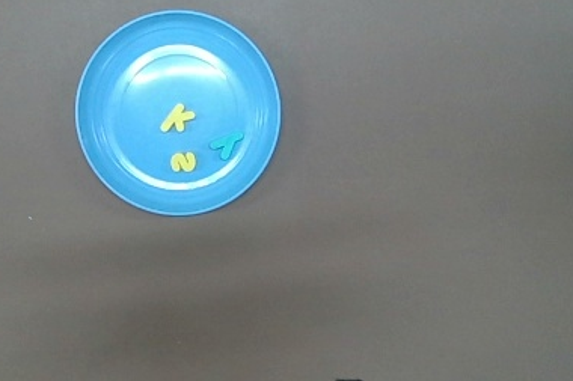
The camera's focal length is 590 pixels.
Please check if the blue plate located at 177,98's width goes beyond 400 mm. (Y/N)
N.
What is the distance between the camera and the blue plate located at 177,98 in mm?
578 mm.
